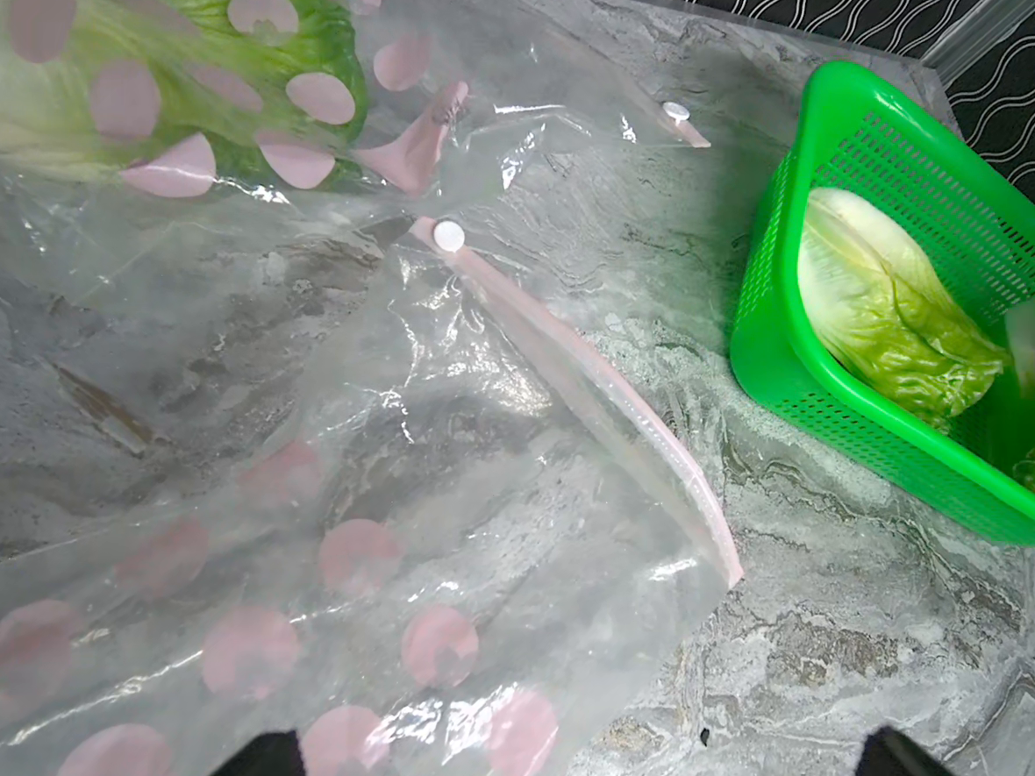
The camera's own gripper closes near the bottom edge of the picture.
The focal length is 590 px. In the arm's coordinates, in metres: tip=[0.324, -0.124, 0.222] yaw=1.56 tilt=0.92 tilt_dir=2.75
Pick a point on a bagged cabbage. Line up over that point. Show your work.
Bagged cabbage: pixel (57, 74)
Where the gripper would land: (391, 706)
Error right in the image ≈ -0.142 m
Error up in the image ≈ 0.187 m
Image right, in the arm's axes = (cos(yaw), sin(yaw)) = (cos(1.56), sin(1.56)) = (0.011, 1.000)
Image up, in the arm's axes = (-sin(yaw), cos(yaw)) = (-1.000, 0.011)
Move = error right · image right + error up · image up = -0.142 · (0.011, 1.000) + 0.187 · (-1.000, 0.011) = (-0.189, -0.140) m
New position = tip + move = (0.324, -0.124) + (-0.189, -0.140) = (0.135, -0.264) m
Length of the move = √((-0.189)² + (-0.140)²) = 0.235 m
Lined up to begin with (within 0.02 m)? 0.235 ≥ 0.02, so no
